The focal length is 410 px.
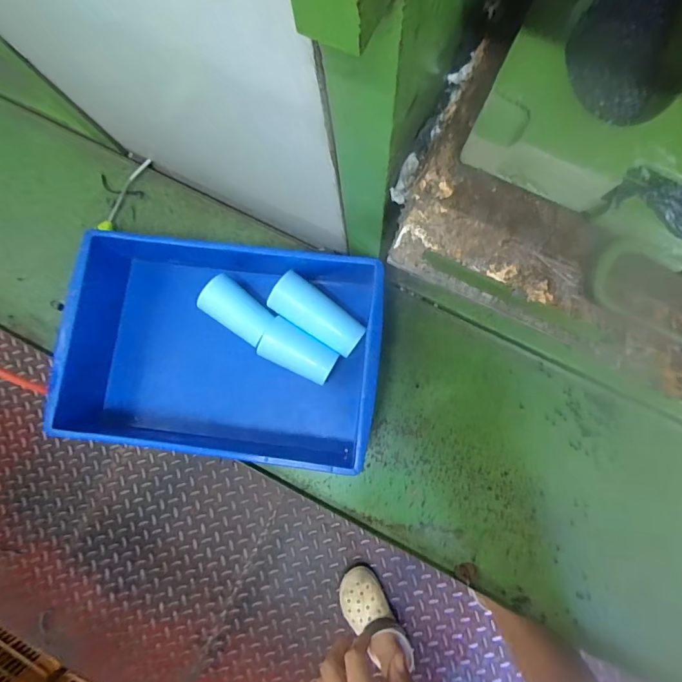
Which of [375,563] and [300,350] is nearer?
[300,350]

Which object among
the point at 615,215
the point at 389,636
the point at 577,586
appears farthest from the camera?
the point at 389,636

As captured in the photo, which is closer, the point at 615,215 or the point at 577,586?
the point at 615,215

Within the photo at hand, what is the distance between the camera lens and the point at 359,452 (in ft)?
1.633

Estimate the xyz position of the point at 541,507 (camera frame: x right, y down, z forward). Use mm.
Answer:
(287, 239, 584)

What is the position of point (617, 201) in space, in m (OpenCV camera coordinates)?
(0.188, -0.095, 0.277)

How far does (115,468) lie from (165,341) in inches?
21.92

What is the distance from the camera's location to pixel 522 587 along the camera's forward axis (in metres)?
0.571

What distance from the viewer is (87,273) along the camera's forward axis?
549 millimetres

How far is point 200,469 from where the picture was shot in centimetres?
102.1

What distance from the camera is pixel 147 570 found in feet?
3.299

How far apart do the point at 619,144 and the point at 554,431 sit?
1.449 ft

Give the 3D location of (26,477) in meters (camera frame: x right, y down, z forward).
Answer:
(-0.805, 0.351, 1.043)

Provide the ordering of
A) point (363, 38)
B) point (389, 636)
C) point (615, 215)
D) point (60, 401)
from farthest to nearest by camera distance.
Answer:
1. point (389, 636)
2. point (60, 401)
3. point (615, 215)
4. point (363, 38)

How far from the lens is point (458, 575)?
0.571m

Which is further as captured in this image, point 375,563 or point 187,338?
point 375,563

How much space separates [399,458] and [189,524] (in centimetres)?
67.4

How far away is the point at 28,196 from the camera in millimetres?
660

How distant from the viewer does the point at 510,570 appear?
57.5cm

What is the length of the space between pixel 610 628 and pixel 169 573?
91.1cm

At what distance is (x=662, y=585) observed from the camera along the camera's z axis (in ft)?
1.861

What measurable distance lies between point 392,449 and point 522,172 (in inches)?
16.62

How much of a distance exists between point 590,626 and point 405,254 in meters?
0.607
